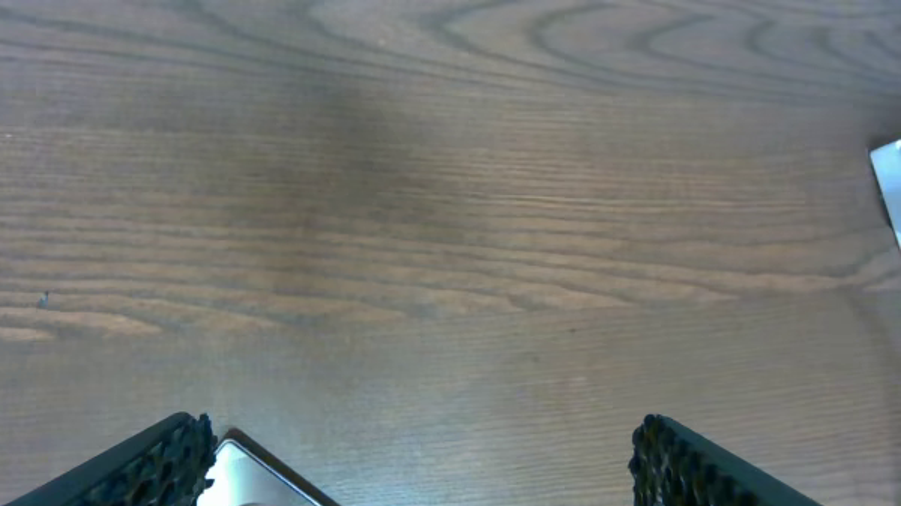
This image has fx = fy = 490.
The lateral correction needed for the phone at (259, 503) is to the left.
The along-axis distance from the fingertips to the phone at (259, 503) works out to 13.4 cm.
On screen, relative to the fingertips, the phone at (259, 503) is lower.
